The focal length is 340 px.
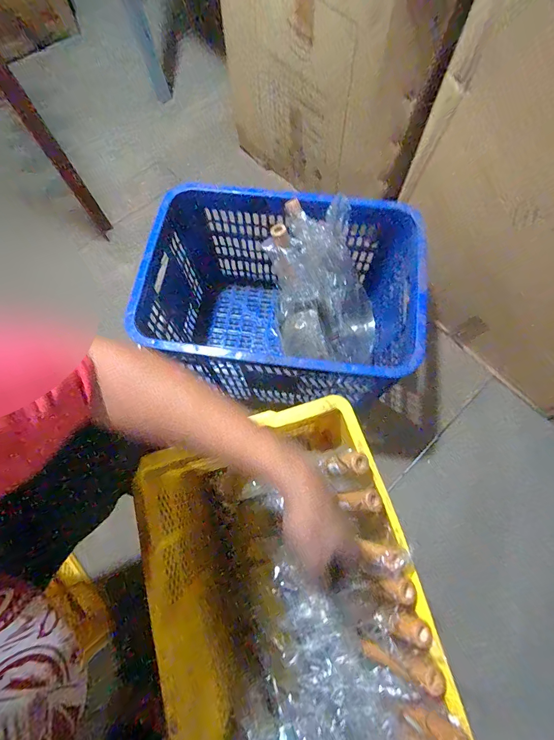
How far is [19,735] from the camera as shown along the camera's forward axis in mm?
287

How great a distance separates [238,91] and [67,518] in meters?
1.414

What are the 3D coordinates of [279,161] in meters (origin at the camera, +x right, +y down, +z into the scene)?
(0.009, -0.648, 1.064)

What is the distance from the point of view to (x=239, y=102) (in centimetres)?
122.5

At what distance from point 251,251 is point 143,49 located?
876 mm

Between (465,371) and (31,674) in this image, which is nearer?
(31,674)

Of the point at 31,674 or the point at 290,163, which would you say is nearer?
the point at 31,674

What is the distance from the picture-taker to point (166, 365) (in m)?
0.324

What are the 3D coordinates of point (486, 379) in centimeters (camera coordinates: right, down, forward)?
(54.4, 2.4, 89.0)

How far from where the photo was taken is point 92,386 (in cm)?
27.1

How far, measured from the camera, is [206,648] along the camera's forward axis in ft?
1.880

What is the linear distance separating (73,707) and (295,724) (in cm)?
34.4

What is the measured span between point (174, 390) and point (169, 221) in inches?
21.50

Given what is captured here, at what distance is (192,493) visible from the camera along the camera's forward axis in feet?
2.042

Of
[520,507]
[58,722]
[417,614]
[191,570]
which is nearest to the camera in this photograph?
[58,722]

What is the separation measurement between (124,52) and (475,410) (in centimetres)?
156.4

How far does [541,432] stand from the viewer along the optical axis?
835 mm

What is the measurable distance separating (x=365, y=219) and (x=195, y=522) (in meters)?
0.651

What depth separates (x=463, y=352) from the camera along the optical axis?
3.024ft

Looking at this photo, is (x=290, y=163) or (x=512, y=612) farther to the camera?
(x=290, y=163)

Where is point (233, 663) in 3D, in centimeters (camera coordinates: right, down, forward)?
(-7.1, 48.1, 56.1)

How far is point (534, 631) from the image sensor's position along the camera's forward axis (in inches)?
27.12

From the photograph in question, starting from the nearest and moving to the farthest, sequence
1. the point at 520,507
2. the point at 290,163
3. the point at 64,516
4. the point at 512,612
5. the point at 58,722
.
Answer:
the point at 64,516
the point at 58,722
the point at 512,612
the point at 520,507
the point at 290,163
